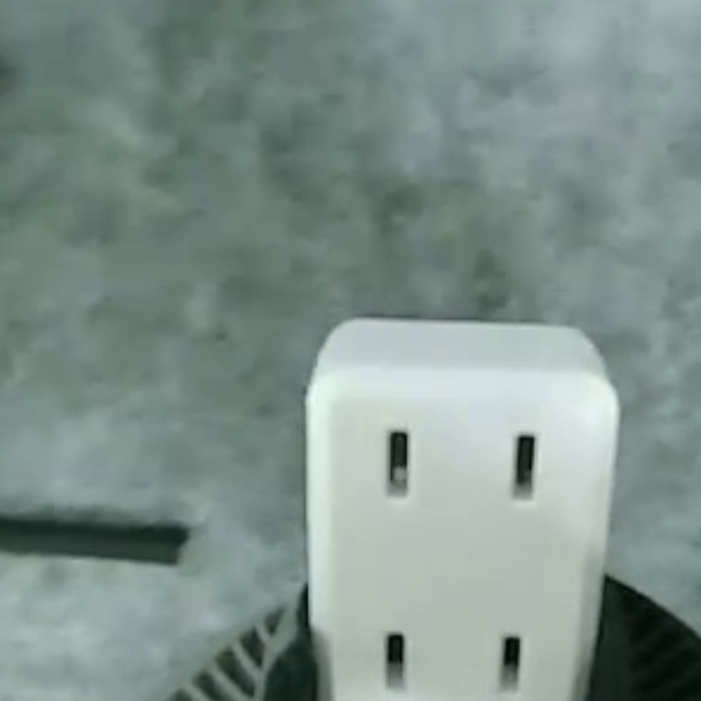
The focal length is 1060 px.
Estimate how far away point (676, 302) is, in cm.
13.6
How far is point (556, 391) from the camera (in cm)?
10.2
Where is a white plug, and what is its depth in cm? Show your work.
Pixel: (459, 441)
Edges: (309, 566), (603, 566)
Size in pixels = 603 - 309 = 294 px
True size ≈ 3.0 cm
Depth = focal length * true size / size in pixels = 1060 * 3.0 / 294 = 10.8 cm
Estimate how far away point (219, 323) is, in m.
0.136
